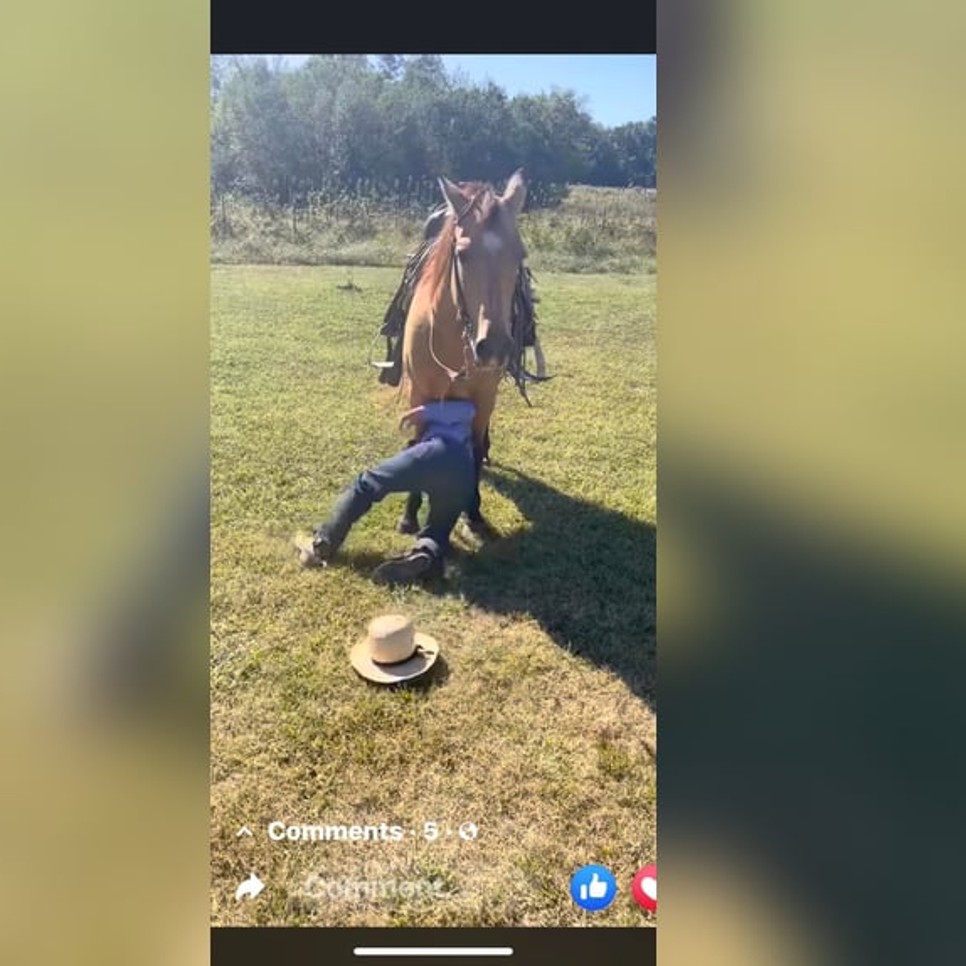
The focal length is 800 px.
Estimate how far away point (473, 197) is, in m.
3.166
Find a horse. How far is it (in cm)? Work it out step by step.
Location: (465, 315)
Edge pixels: (414, 530), (482, 184)
Size in pixels = sqrt((482 - 414)^2 + (530 - 184)^2) = 353 px
Real size: about 159.2 cm
Depth = focal length * real size / size in pixels = 800 * 159.2 / 353 = 360.8 cm
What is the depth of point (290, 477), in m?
3.351
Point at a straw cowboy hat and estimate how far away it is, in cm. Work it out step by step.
Location: (394, 652)
Edge pixels: (352, 653), (440, 648)
Size in pixels = sqrt((440 - 352)^2 + (653 - 648)^2) = 88 px
Real size: about 34.7 cm
Depth = focal length * real size / size in pixels = 800 * 34.7 / 88 = 315.5 cm
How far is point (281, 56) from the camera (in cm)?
275.7
